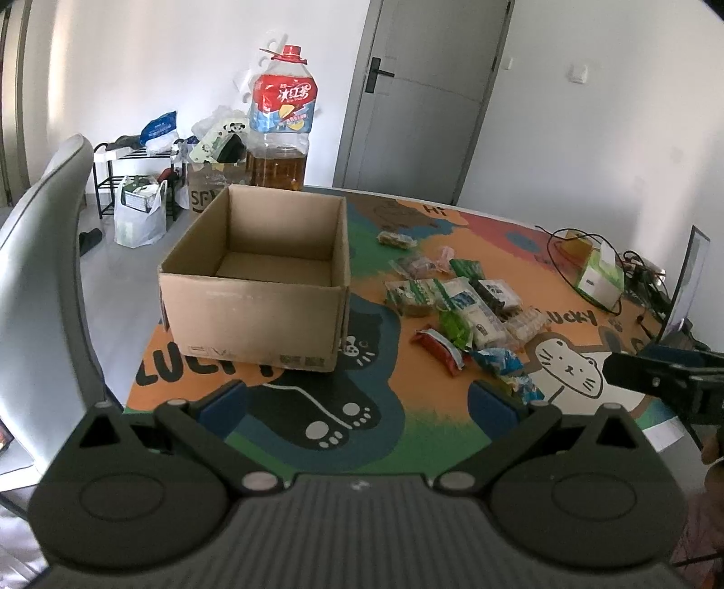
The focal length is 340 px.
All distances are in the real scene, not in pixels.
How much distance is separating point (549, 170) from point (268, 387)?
155.8cm

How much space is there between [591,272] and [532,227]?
30.7 cm

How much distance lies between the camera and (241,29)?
135.2 centimetres

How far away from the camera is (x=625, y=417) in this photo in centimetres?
6.9

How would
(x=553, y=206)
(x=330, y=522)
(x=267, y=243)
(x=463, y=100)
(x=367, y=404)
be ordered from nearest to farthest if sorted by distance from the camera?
(x=330, y=522) < (x=367, y=404) < (x=267, y=243) < (x=553, y=206) < (x=463, y=100)

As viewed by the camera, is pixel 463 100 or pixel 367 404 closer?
pixel 367 404

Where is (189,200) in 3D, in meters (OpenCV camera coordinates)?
(-0.971, -0.584, 1.694)

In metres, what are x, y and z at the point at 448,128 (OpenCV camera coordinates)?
(0.573, -1.114, 1.899)

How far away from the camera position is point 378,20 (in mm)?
1423

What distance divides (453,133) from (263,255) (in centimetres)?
195.0

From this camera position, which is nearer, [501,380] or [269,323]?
[269,323]

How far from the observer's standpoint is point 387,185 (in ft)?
6.976

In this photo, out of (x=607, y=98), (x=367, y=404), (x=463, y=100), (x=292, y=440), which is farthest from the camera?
(x=463, y=100)

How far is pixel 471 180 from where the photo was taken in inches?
80.28

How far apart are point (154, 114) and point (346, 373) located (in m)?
2.177

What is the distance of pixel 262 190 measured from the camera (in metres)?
0.390

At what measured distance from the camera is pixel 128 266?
4.855 ft

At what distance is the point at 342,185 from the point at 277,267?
180.9 cm

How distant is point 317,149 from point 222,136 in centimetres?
63.2

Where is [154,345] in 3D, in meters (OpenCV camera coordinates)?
(-0.206, 0.043, 0.293)

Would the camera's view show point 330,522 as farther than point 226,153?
No

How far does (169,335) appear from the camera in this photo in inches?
12.06

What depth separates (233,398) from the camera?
0.120m
